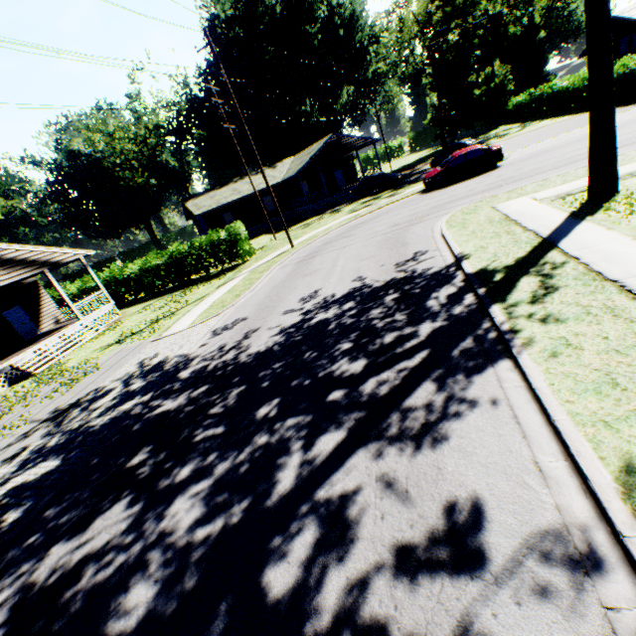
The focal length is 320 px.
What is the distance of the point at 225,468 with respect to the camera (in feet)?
17.6

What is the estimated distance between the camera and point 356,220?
22.2 meters

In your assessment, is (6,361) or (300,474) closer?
(300,474)

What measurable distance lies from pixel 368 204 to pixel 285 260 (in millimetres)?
11421

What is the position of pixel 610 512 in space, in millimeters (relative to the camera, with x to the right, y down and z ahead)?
(2691, 1786, 2924)

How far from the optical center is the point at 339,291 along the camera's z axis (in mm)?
10852

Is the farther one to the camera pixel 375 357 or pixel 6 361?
pixel 6 361

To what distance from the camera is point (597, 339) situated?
478cm

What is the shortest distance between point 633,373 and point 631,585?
2.59 meters

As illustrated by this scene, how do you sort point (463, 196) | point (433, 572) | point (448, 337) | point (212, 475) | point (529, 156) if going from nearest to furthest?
point (433, 572) < point (212, 475) < point (448, 337) < point (463, 196) < point (529, 156)

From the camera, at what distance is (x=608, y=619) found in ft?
8.04

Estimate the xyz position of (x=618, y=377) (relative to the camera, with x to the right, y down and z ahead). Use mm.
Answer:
(3877, 763, 4102)

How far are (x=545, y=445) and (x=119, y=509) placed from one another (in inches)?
256

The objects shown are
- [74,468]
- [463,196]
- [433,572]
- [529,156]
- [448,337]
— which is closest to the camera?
[433,572]

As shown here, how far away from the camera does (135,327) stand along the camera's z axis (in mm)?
17297

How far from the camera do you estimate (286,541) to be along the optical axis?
3885 mm

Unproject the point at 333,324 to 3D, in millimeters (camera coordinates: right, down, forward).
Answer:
(425, 178, 8766)

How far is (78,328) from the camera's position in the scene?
19.6m

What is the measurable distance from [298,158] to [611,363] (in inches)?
1546

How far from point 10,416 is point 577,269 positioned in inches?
717

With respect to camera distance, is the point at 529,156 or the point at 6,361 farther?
the point at 529,156

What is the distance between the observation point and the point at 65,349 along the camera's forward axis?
17.4 m

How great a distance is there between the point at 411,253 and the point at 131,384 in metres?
10.5
